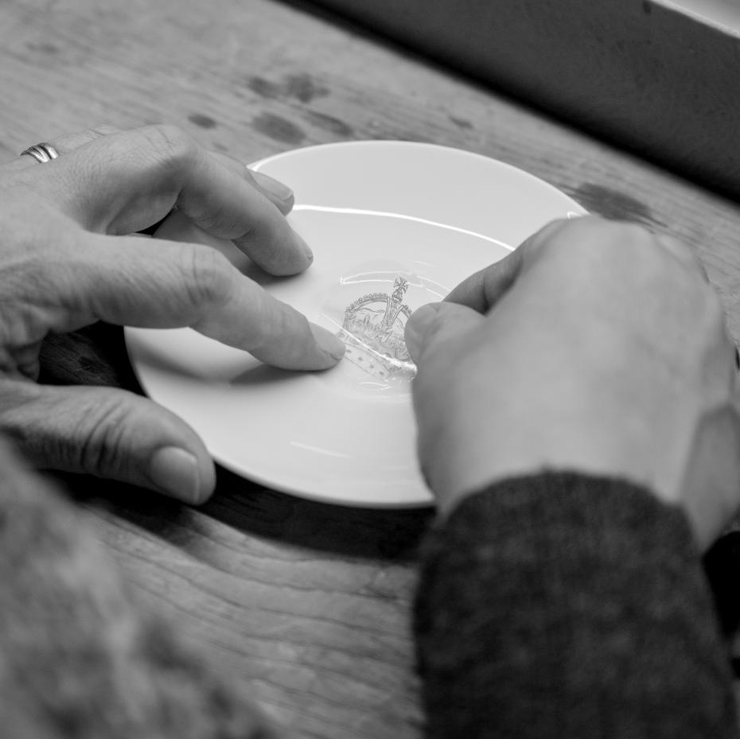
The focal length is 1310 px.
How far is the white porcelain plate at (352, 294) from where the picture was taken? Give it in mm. 419 millimetres.
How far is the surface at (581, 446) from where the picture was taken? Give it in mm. 299 millimetres.
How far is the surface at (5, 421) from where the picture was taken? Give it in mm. 350 millimetres.
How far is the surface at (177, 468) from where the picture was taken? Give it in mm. 346 millimetres.
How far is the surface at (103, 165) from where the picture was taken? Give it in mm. 384 millimetres.
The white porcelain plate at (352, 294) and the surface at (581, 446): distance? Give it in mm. 138 millimetres.
